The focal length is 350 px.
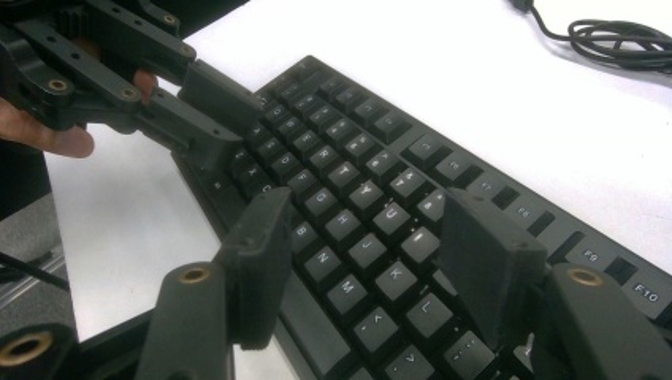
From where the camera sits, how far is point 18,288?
3.578ft

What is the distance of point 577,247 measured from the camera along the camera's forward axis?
13.2cm

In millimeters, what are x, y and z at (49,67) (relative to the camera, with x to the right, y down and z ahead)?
(-117, -50, 140)

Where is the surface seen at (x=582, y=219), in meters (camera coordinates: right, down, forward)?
(0.116, 0.014, 0.161)

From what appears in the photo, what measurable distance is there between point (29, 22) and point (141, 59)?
0.146ft

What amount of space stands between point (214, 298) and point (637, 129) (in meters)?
0.224

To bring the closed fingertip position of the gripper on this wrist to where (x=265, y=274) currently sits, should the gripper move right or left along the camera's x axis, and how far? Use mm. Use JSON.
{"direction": "left", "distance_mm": 23}

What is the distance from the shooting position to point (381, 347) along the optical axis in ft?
0.429

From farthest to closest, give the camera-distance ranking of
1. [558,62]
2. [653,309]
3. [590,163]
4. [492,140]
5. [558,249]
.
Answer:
[558,62]
[492,140]
[590,163]
[558,249]
[653,309]

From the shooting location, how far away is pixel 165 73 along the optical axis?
0.184m

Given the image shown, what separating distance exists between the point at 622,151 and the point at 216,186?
223 mm

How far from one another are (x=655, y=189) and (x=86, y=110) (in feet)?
0.838

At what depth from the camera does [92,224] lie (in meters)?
0.241

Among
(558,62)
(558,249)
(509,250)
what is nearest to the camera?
(509,250)

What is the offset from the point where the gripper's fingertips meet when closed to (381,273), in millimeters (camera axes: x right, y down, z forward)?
(11, 30, 38)

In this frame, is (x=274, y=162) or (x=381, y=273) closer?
(x=381, y=273)

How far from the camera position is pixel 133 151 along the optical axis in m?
0.280

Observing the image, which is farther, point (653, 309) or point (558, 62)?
point (558, 62)

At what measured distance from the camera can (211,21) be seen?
16.48 inches

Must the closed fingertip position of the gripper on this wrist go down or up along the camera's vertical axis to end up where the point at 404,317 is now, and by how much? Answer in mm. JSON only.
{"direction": "down", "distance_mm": 44}

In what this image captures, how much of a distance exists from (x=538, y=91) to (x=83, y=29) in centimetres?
25.6

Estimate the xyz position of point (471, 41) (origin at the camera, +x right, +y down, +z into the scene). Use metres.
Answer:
(0.102, -0.111, 0.257)

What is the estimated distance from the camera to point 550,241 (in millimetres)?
139

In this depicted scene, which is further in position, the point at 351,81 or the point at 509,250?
the point at 351,81

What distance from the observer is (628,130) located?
18.2 cm

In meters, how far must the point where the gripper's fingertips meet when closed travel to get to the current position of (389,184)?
0.064
